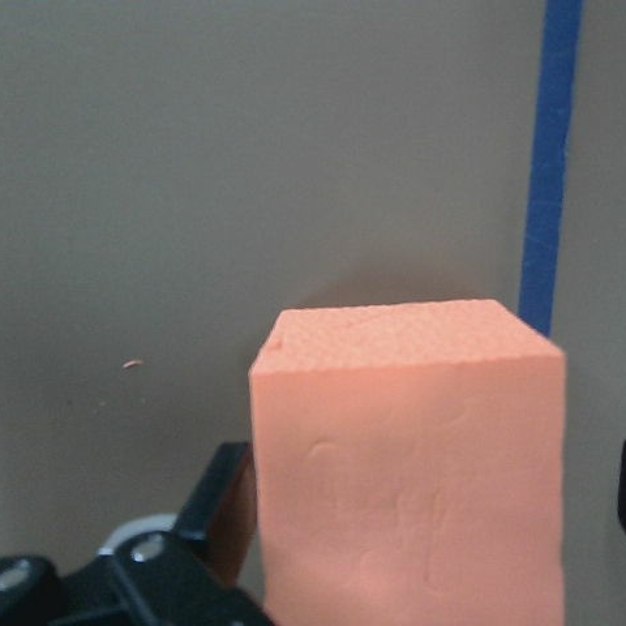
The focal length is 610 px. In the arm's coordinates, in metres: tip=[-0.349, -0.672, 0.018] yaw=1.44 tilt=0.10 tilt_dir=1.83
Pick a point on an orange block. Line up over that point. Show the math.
Orange block: at (408, 420)
Spot straight below the gripper: (435, 458)
Offset right in the picture ≈ -0.011 m
Offset up in the picture ≈ 0.027 m
Picture right, in the arm's axes = (cos(yaw), sin(yaw)) = (cos(1.44), sin(1.44)) = (0.130, 0.991)
Picture up, in the arm's axes = (-sin(yaw), cos(yaw)) = (-0.991, 0.130)
Move = offset right × picture right + offset up × picture up = -0.011 × (0.130, 0.991) + 0.027 × (-0.991, 0.130) = (-0.028, -0.007) m
Target = tip + move = (-0.349, -0.672) + (-0.028, -0.007) = (-0.377, -0.679) m
Length of the move = √((-0.028)² + (-0.007)²) = 0.029 m
Lined up before the move (within 0.02 m)? 0.029 ≥ 0.02, so no
